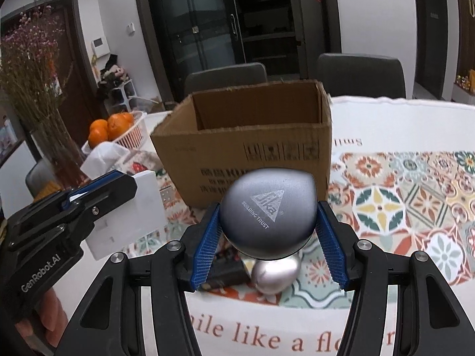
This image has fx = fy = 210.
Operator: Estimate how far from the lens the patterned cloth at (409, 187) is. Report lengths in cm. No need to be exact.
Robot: around 28 centimeters
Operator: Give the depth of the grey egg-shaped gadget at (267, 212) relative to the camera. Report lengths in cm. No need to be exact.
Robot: around 9 centimeters
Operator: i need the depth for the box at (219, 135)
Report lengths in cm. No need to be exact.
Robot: around 22 centimeters
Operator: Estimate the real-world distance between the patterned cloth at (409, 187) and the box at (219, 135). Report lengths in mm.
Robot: around 311 millimeters
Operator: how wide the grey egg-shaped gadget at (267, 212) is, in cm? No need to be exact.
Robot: around 5 centimeters
